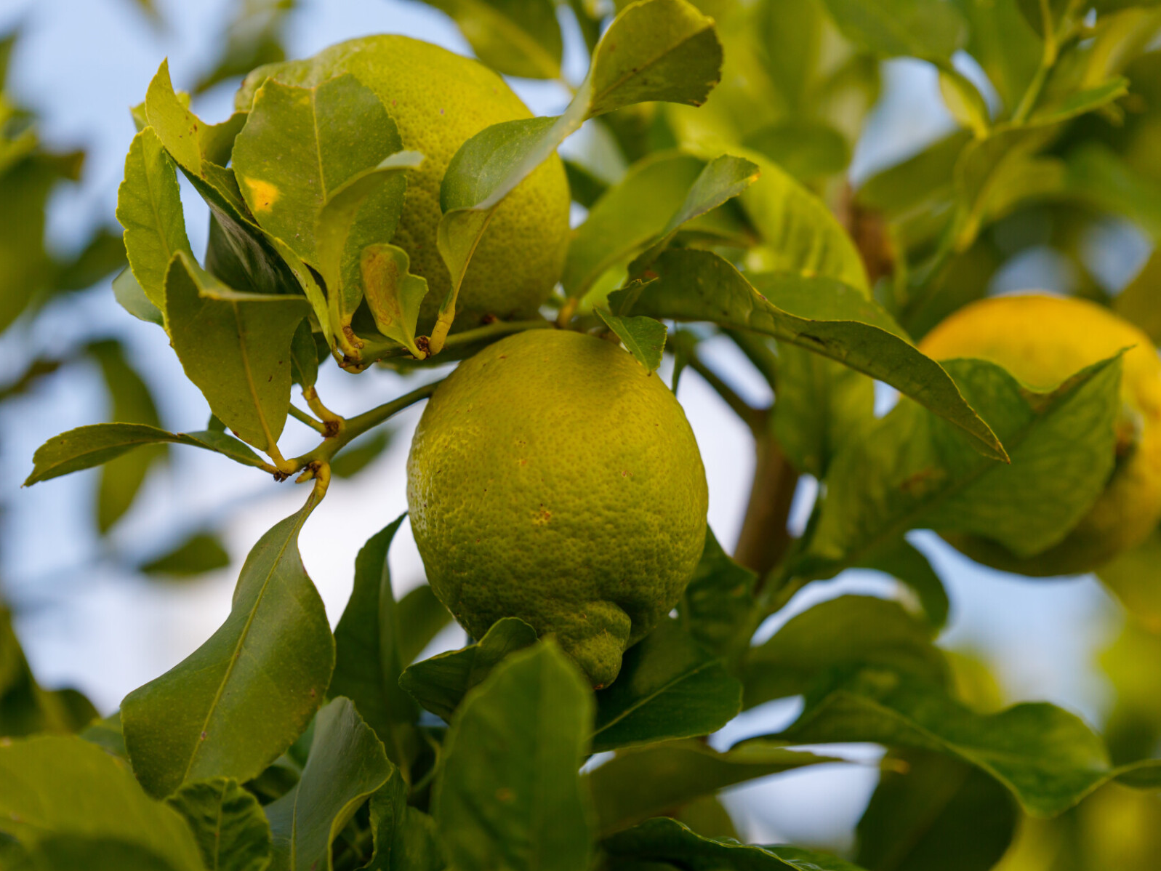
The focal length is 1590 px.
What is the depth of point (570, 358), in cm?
36.9
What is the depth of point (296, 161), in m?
0.359
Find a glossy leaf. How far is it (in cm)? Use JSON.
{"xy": [809, 326], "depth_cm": 36.2}
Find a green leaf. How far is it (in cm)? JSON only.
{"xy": [982, 741], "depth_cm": 43.8}
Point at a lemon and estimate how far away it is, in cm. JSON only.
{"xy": [559, 494], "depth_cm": 34.9}
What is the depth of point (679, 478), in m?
0.363
